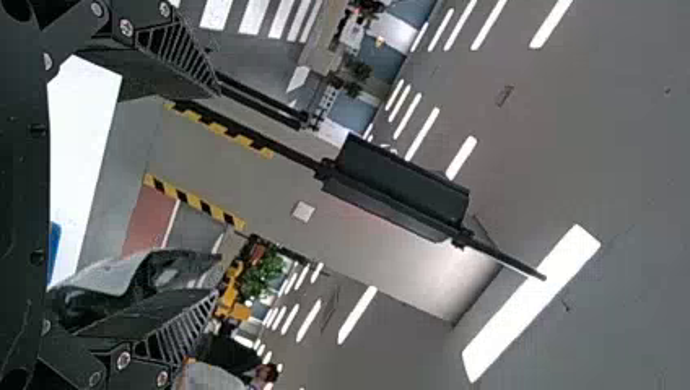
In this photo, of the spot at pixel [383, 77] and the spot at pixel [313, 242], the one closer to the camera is the spot at pixel [313, 242].
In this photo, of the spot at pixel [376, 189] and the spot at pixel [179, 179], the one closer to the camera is the spot at pixel [376, 189].
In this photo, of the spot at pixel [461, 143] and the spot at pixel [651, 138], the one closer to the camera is the spot at pixel [651, 138].
